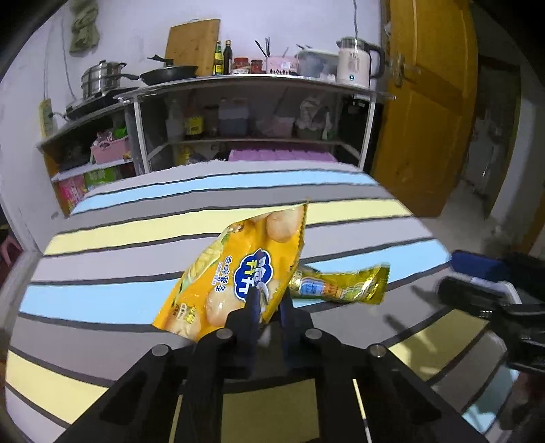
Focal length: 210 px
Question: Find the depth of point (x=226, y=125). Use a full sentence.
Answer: The z-distance from the camera to point (x=226, y=125) is 97.3 cm.

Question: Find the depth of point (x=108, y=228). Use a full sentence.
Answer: The z-distance from the camera to point (x=108, y=228) is 22.1 cm.

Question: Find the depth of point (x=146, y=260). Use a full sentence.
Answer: The z-distance from the camera to point (x=146, y=260) is 18.8 cm.

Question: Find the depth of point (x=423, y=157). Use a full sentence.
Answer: The z-distance from the camera to point (x=423, y=157) is 93.0 cm.

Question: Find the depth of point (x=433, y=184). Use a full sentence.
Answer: The z-distance from the camera to point (x=433, y=184) is 106.0 cm.

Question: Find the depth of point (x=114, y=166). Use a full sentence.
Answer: The z-distance from the camera to point (x=114, y=166) is 78.4 cm.

